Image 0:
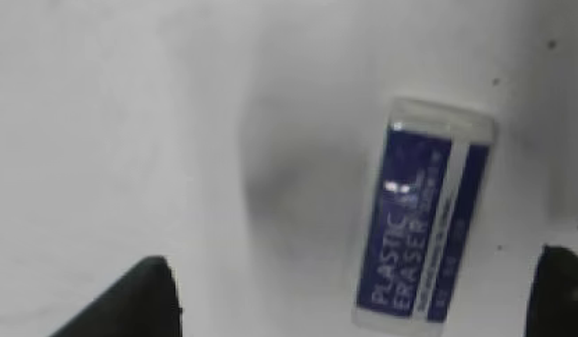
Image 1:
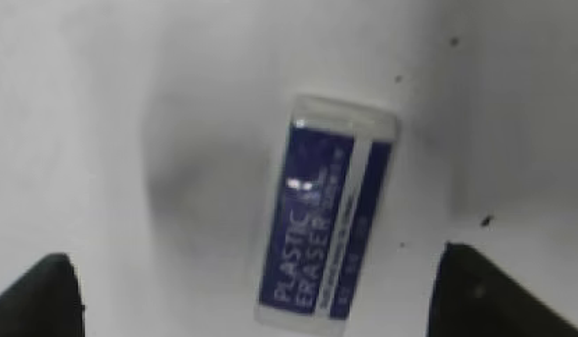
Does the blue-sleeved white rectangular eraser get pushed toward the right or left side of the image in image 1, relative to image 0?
Left

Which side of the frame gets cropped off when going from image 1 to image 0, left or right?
Right

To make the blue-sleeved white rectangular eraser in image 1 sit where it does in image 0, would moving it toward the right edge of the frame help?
Yes

